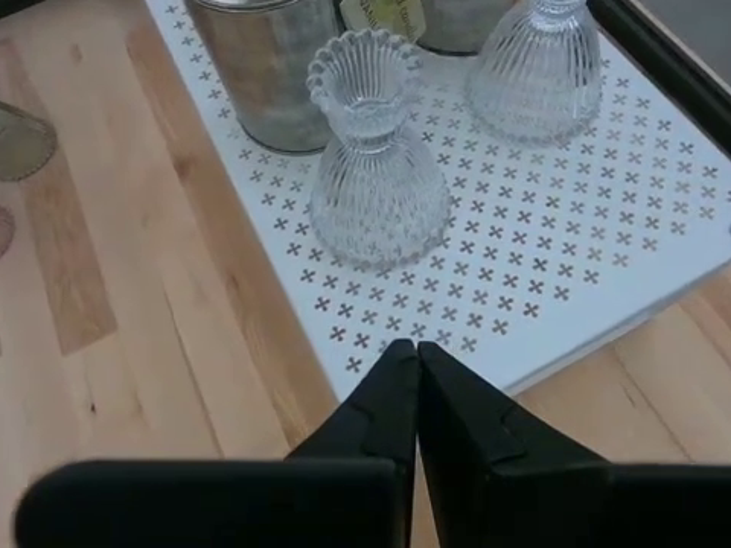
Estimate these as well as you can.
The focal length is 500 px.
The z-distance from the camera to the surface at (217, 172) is 16.8 inches.
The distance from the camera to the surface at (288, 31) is 7.5 inches.
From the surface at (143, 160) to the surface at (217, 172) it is 2.9 inches.
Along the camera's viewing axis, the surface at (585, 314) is 8.4 inches out.
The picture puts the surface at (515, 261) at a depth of 9.0 inches.
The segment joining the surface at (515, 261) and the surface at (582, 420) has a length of 6.3 inches.
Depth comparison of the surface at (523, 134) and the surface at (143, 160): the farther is the surface at (143, 160).
